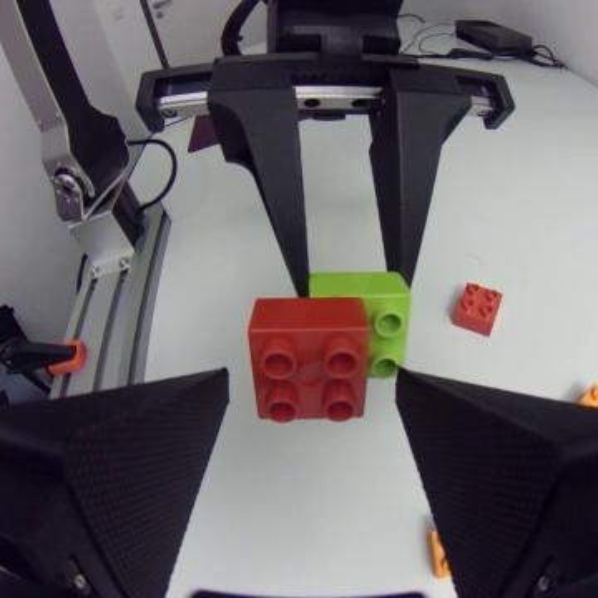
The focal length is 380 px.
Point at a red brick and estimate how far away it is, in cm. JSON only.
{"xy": [306, 359], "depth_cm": 9.8}
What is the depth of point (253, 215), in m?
0.43
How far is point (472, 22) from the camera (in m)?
0.84
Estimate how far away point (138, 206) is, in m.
0.38
